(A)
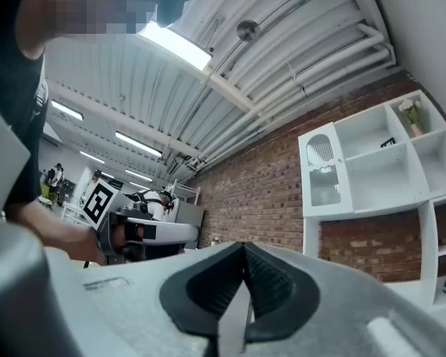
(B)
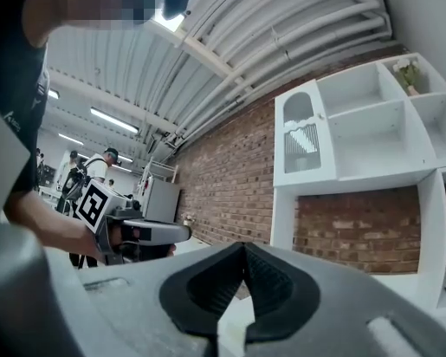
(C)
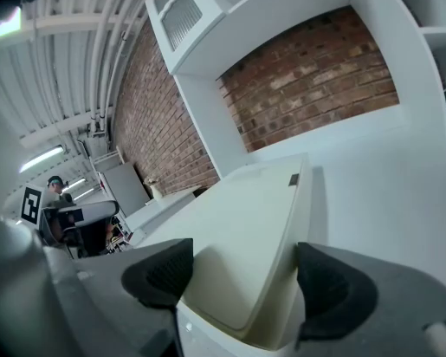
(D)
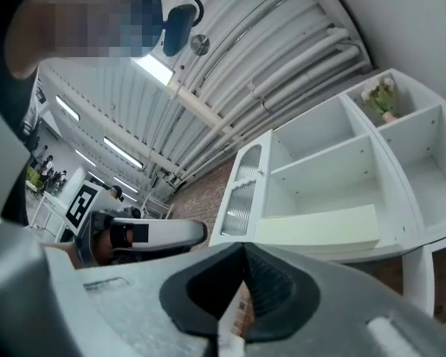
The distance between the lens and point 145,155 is 3.13m.
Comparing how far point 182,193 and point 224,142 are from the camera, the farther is point 182,193.
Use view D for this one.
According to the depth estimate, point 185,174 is 2.79m from the camera.
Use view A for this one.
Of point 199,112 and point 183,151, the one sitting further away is point 183,151.
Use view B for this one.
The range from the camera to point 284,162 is 0.61m.
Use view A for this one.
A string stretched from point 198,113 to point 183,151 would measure 1.25m.
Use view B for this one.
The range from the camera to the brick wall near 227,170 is 1.57m.
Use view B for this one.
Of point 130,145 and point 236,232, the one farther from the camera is point 130,145.
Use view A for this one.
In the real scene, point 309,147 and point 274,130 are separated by 1.07m, point to point.
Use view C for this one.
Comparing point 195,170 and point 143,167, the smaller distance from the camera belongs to point 195,170.
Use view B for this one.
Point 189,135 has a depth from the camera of 2.62m.
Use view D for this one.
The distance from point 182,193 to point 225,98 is 2.46m.
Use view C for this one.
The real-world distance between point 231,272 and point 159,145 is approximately 1.50m.
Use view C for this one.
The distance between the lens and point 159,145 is 1.34m.
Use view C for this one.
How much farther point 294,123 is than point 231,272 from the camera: 0.44m.
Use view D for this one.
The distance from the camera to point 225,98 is 1.63m.
